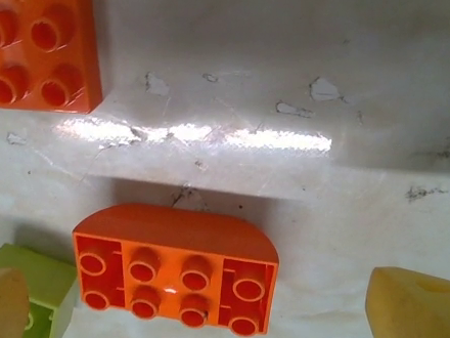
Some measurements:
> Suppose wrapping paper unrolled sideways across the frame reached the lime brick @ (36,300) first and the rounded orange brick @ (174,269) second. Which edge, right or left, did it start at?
Left.
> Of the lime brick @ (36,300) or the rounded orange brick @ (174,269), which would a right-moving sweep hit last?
The rounded orange brick.
